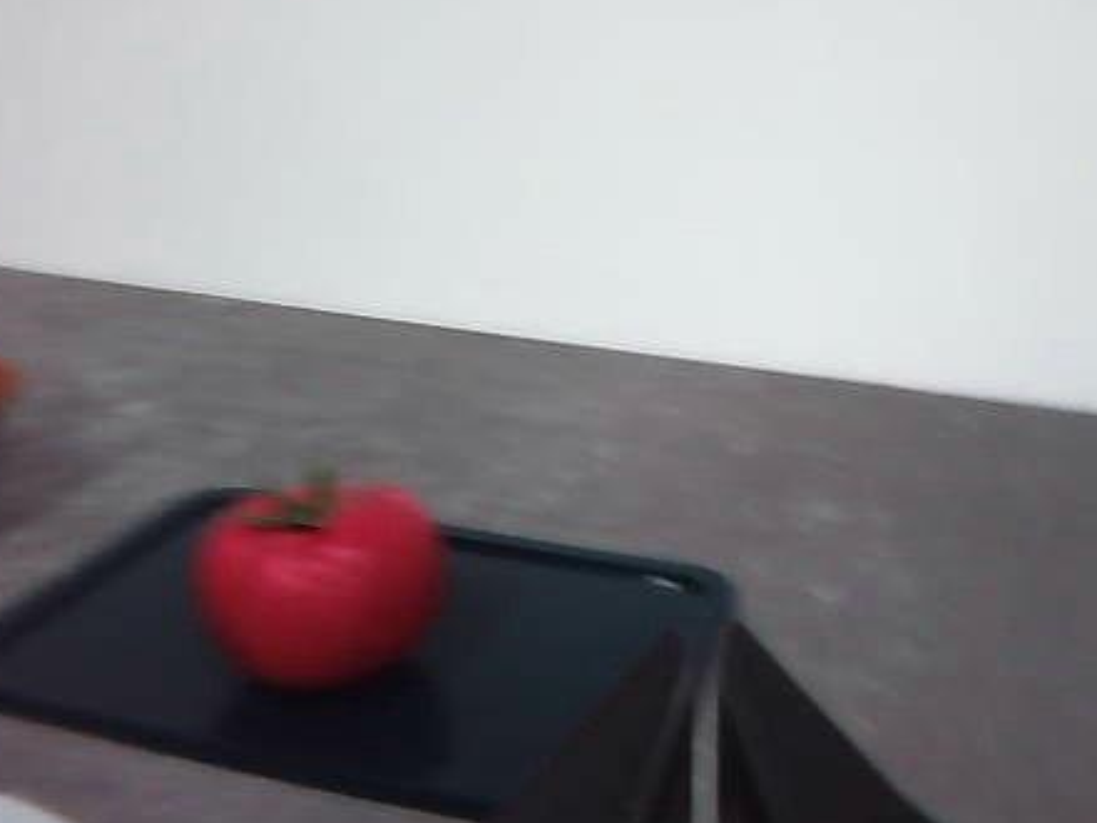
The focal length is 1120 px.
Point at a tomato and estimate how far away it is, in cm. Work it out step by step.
Position in the image: (319, 580)
Opposite edges: (294, 487), (354, 677)
Span in the image = √((354 − 294)² + (677 − 487)²) = 199 px
Actual span ≈ 7.4 cm
Distance = focal length × actual span ÷ span in the image = 1120 × 7.4 ÷ 199 = 41.6 cm
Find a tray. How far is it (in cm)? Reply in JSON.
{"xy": [558, 675], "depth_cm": 42.8}
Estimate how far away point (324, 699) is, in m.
0.405
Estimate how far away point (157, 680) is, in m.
0.412
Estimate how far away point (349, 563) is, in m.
0.386
